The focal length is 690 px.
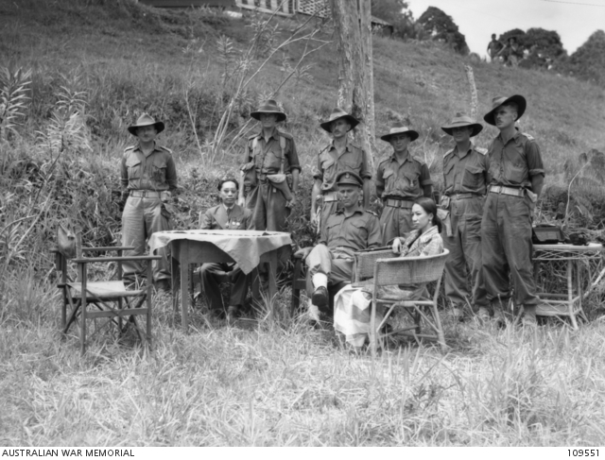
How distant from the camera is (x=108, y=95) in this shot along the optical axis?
35.2 feet

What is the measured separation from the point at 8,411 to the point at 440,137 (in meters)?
10.2

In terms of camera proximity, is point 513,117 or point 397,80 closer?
point 513,117

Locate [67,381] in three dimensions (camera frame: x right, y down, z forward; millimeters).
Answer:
(-1580, 1017, 4668)

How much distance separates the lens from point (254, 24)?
11281 mm

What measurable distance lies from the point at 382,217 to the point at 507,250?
4.25ft

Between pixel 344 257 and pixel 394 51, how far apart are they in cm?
1991

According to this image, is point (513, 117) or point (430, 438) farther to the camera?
point (513, 117)

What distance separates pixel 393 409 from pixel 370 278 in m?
2.16

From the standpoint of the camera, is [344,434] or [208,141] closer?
[344,434]

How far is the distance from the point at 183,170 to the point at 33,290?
3.17 meters

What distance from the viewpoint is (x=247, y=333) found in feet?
19.0

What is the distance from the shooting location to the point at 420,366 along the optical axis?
4.78 m

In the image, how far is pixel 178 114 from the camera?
11.5 meters

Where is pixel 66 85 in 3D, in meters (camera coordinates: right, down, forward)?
(-3.68, -2.25, 10.82)

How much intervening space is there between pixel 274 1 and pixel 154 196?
21397 mm

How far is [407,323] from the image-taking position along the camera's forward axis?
6.39 m

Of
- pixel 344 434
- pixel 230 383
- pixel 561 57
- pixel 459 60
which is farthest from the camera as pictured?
pixel 561 57

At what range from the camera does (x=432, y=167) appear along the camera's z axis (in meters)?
9.28

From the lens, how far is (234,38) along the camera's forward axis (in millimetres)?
19781

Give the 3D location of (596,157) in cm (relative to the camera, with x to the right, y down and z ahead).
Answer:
(368, -91, 867)

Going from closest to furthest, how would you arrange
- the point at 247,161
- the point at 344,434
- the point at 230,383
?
the point at 344,434
the point at 230,383
the point at 247,161

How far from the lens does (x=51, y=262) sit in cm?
744
